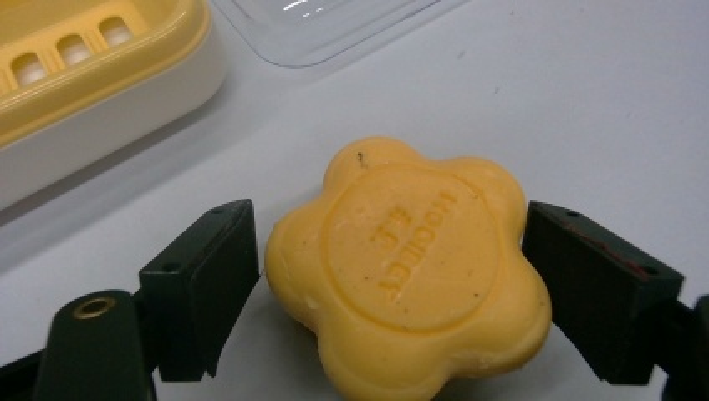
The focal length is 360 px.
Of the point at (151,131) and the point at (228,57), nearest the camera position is the point at (151,131).
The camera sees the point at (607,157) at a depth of 12.5 cm.
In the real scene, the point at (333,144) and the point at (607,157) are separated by 9.5 cm, point to point.
